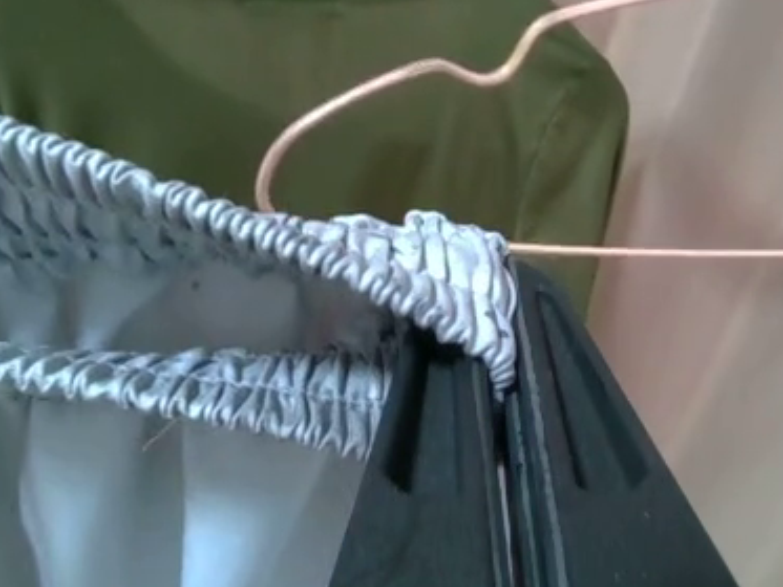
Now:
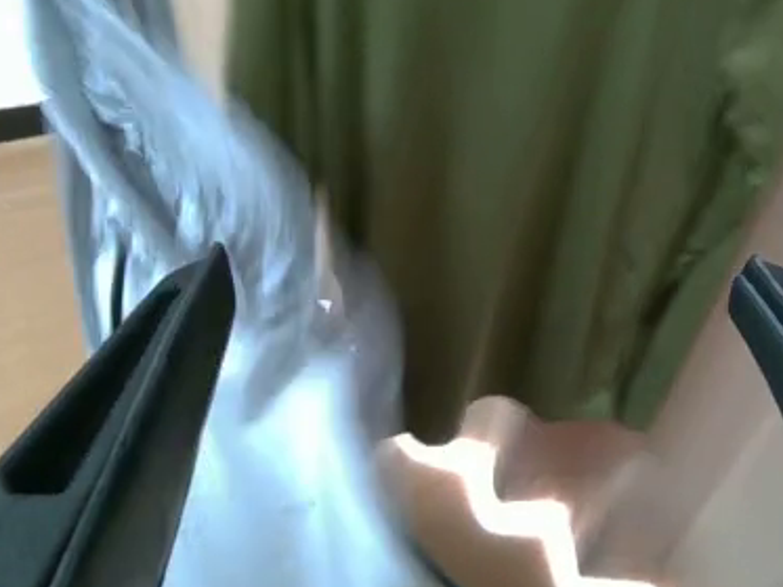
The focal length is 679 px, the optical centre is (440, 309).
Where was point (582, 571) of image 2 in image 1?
out of view
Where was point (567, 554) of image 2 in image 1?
out of view
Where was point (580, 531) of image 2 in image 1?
out of view
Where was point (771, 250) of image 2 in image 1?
hidden
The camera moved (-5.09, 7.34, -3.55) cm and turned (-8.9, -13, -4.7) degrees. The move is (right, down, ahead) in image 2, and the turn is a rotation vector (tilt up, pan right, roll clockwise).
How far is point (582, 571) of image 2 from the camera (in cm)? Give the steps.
Match in image 1: out of view, so can't triangulate
Depth by eye ≈ 95.3 cm
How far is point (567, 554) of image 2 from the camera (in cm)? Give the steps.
Match in image 1: out of view, so can't triangulate
Depth by eye ≈ 96.3 cm
